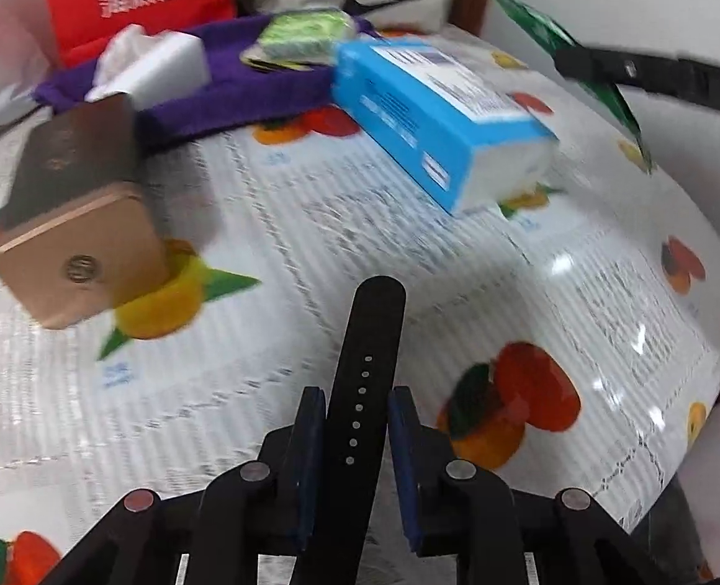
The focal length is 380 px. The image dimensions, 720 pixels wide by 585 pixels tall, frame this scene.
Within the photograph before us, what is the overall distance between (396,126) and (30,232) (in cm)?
21.9

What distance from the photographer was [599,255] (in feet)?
0.762

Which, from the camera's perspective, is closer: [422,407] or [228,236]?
[422,407]

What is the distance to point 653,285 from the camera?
22.7cm

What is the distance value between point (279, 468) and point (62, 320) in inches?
6.07

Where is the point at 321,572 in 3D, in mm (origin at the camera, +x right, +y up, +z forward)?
(-11, -79, 87)

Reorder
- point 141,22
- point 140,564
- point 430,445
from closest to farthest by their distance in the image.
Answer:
1. point 140,564
2. point 430,445
3. point 141,22

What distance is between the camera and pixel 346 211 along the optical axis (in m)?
0.222

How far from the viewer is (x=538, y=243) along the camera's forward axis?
0.744 feet

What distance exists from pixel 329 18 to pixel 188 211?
0.219 metres

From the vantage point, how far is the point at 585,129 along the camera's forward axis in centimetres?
36.2

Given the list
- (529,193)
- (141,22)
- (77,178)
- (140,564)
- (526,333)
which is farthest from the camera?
(141,22)

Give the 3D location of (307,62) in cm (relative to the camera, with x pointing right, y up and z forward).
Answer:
(-4.5, 19.9, 28.6)

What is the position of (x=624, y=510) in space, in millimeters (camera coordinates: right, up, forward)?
(132, -107, 132)

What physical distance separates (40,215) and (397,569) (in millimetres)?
201

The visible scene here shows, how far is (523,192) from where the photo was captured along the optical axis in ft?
0.825

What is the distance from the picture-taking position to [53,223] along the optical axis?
0.117 m

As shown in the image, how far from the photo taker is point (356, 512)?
0.098 m

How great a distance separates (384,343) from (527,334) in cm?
9.7

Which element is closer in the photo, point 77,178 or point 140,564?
point 140,564

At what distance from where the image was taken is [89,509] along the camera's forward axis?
10.8cm

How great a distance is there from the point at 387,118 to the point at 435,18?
0.417 meters

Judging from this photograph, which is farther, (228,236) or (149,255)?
(228,236)
